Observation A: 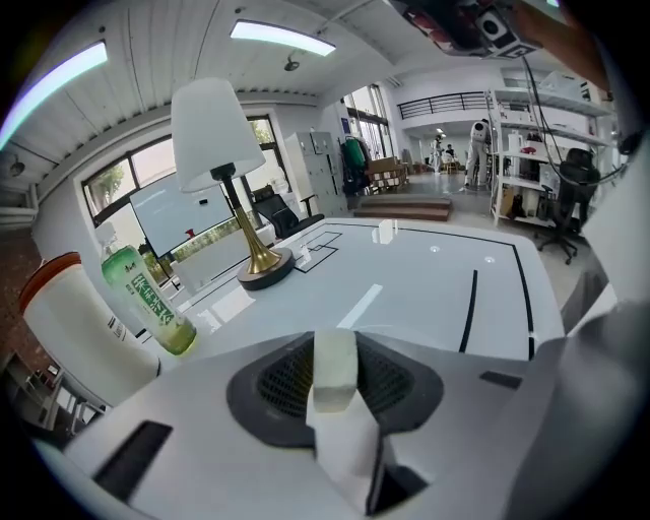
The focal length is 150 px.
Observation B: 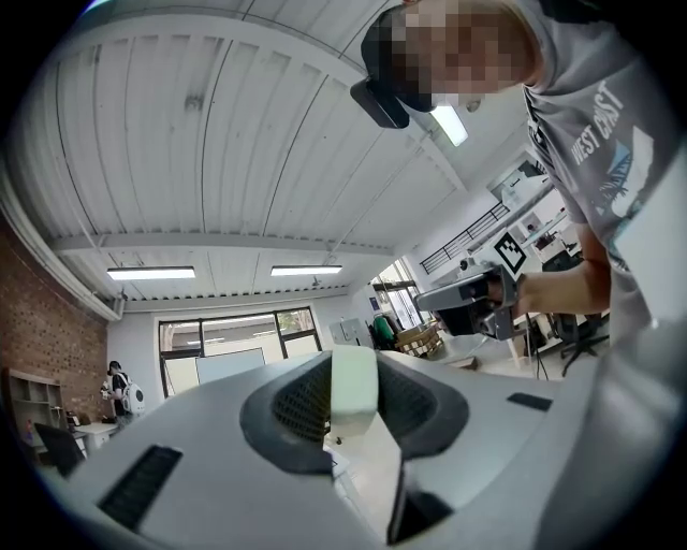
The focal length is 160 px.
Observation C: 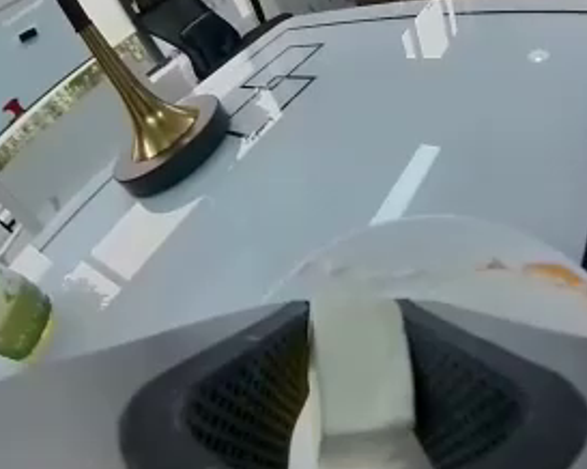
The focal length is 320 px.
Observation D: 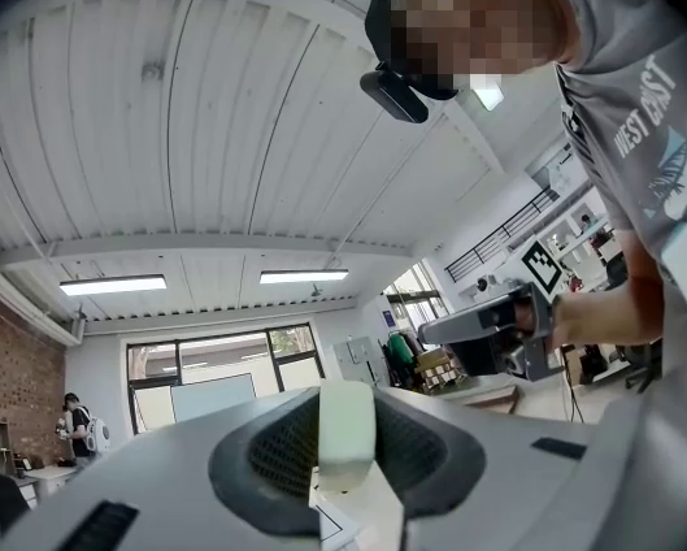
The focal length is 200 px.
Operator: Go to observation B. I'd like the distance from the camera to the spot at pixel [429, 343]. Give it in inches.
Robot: 144.9
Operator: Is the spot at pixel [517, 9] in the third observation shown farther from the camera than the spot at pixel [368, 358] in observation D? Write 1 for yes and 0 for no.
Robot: 0
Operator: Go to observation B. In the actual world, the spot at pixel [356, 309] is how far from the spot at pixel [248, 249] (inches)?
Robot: 146.2
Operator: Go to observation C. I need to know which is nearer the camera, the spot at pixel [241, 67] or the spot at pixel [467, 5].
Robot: spot at pixel [467, 5]
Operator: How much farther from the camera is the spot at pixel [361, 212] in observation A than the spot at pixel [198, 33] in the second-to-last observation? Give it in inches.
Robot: 63.8
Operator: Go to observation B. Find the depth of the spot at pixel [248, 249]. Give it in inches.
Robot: 71.8
